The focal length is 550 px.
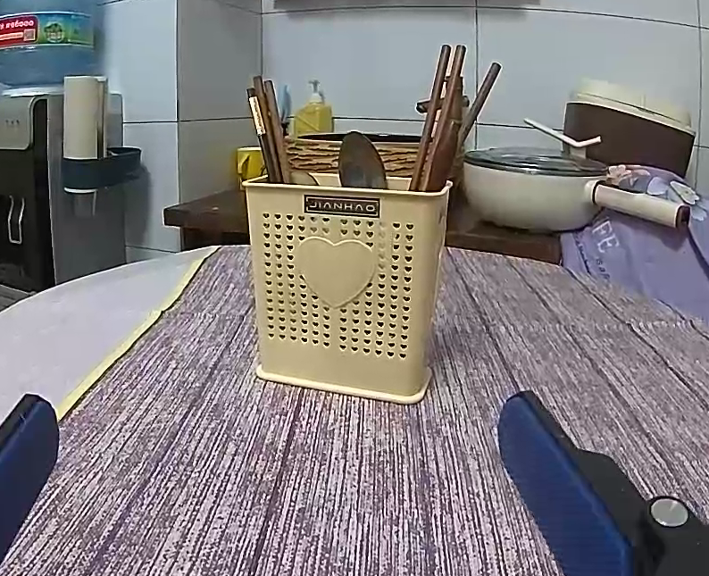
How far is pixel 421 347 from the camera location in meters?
0.392

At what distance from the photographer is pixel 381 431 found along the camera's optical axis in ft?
1.199

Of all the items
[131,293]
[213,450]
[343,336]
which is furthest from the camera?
[131,293]

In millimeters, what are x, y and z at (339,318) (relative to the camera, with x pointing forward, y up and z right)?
(395, -22, -10)

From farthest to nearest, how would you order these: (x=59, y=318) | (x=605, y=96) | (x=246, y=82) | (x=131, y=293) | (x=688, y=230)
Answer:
(x=246, y=82) → (x=605, y=96) → (x=688, y=230) → (x=131, y=293) → (x=59, y=318)

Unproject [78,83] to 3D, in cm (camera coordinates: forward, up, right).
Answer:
(90.6, 39.0, -52.5)

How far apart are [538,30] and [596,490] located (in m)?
1.366

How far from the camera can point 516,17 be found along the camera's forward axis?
1207mm

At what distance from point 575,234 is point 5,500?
3.175 feet

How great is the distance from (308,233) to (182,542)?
21.9 centimetres

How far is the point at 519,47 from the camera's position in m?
1.229

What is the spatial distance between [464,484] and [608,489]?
24.1cm

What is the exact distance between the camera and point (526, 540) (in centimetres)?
25.9

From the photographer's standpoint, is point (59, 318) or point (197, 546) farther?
point (59, 318)

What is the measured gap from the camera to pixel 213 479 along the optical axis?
0.304 meters

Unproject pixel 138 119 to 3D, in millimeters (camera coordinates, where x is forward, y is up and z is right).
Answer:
(1140, 382, -486)

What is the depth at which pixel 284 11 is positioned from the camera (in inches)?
53.74

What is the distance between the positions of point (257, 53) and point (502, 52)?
660 millimetres

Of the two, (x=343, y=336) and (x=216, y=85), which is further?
(x=216, y=85)

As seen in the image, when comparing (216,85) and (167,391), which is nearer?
(167,391)

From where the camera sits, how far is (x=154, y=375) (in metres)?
0.418

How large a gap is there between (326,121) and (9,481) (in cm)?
139.6

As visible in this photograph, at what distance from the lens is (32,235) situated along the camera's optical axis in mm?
983
